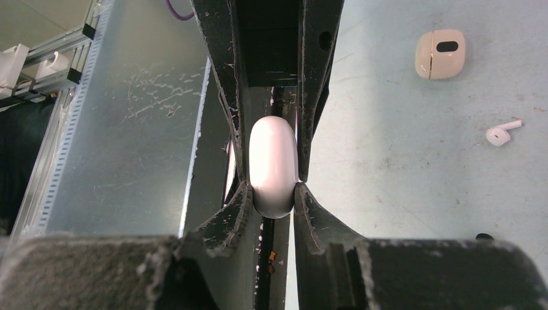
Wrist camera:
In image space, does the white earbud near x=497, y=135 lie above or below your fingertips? above
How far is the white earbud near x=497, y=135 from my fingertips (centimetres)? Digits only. 22.3
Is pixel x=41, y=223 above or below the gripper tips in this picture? below
